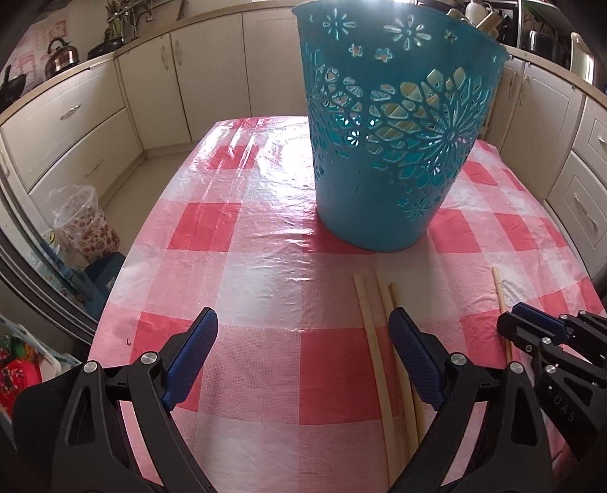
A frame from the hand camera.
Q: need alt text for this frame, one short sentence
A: A gripper reaches over a checked tabletop with a teal basket and thin wooden sticks in a kitchen.
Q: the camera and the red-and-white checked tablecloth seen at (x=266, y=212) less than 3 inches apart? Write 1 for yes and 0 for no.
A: 0
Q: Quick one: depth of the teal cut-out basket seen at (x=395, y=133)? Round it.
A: 4 inches
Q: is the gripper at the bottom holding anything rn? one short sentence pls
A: No, its jaws are open with nothing gripped between them.
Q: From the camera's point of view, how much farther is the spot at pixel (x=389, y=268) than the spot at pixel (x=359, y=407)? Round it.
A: 2 inches
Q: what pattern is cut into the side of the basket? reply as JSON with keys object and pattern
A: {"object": "basket", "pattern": "floral cutouts"}
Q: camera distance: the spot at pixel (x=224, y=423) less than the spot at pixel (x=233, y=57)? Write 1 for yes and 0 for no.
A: 1
